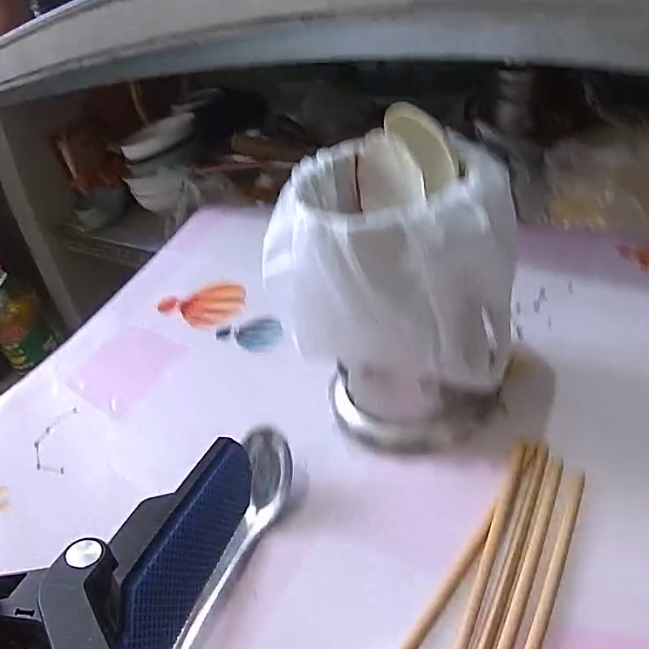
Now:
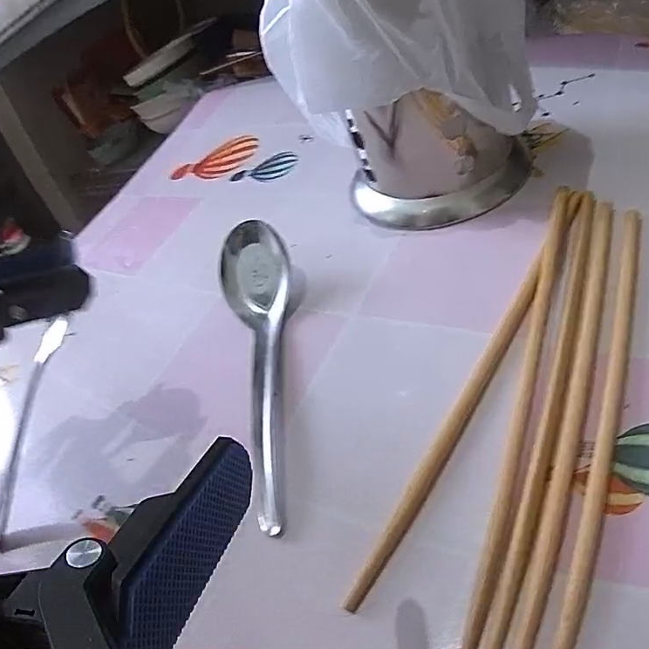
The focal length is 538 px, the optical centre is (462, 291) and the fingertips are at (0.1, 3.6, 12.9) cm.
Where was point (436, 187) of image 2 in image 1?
[408, 417]
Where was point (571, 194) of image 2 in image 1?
[528, 446]
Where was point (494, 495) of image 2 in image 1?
out of view
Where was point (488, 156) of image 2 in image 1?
[459, 399]
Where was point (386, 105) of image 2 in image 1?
[373, 361]
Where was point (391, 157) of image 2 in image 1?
[370, 385]
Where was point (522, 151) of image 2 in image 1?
[490, 396]
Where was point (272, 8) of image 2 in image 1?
[276, 244]
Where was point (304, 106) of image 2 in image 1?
[297, 348]
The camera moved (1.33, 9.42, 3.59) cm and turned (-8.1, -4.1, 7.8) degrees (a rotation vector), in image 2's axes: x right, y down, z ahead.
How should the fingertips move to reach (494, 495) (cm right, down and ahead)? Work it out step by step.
Same point in image 1: out of view, so can't triangulate
Estimated depth ≈ 18.5 cm
Right of the camera ≈ 1.1 cm
Down from the camera ≈ 7.4 cm
From the fingertips = (right, down, depth) - fingertips = (1.1, 7.4, 18.5) - (0.1, 3.6, 12.9) = (1.0, 3.8, 5.6) cm
Between the fingers? no
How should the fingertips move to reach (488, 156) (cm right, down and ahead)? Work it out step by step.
Same point in image 1: (459, 399)
Lens distortion: small
With the camera's turn undone = (459, 399) rotated by (8.1, 4.1, -7.8) degrees = (507, 319)
Disparity in y = 319 - 156 = 163 px
Pixels from centre = 319 - 291 = 28 px
Depth = (focal length · move down - pixels from centre · move ahead) / disparity = (538 · 9.42 - 28 · 3.59) / 163 = (5067.96 - 100.52) / 163 = 4967.44 / 163 = 30.5 cm
Right of the camera = (x - centre x) · depth / focal length = (488 - 462) · 30.5 / 538 = 1.5 cm
Down from the camera = (y - centre y) · depth / focal length = (156 - 291) · 30.5 / 538 = -7.7 cm
From the fingertips = (right, down, depth) - fingertips = (1.5, -7.7, 30.5) - (0.1, 3.6, 12.9) = (1.4, -11.3, 17.6) cm
Between the fingers? no
